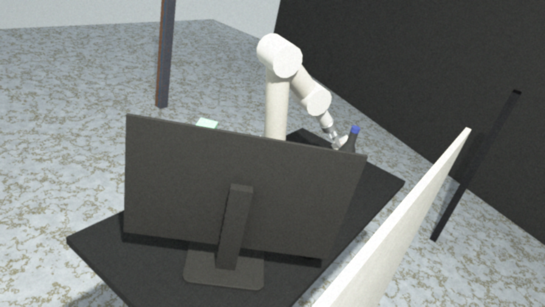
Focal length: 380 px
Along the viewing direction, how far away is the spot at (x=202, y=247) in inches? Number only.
43
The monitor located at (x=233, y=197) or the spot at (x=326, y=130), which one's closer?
monitor located at (x=233, y=197)
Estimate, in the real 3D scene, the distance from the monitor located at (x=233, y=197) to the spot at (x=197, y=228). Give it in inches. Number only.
6
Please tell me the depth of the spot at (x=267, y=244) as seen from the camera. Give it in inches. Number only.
41
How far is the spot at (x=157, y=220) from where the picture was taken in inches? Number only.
39
